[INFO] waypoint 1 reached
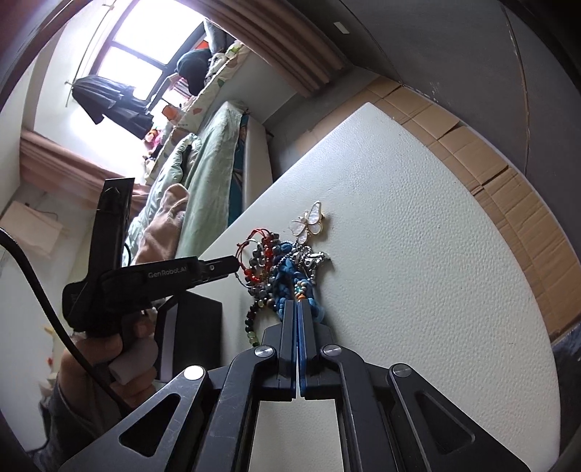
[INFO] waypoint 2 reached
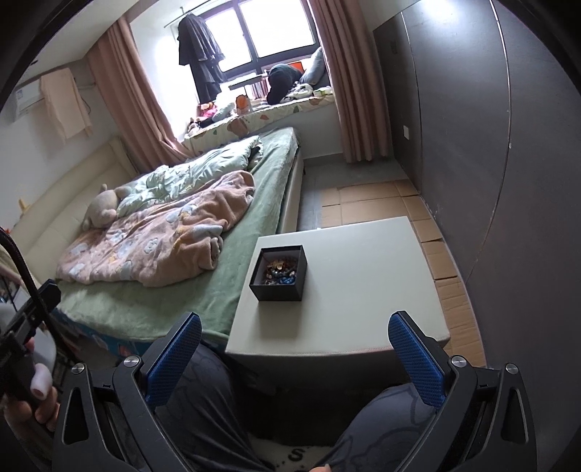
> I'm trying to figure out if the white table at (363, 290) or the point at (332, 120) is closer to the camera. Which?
white table at (363, 290)
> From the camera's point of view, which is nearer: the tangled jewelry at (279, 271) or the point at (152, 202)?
tangled jewelry at (279, 271)
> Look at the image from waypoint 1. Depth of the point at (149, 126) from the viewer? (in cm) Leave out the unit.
165.5
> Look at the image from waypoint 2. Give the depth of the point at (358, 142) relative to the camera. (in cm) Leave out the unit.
159.6
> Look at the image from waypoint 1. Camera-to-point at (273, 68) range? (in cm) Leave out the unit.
116.2
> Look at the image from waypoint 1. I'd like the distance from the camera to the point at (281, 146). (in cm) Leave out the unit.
132.8
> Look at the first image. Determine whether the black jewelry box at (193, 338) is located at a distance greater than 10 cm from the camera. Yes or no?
yes
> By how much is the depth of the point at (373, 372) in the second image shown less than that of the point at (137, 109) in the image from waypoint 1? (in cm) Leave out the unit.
103.7
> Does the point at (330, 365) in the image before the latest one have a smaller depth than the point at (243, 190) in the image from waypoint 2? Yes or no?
yes
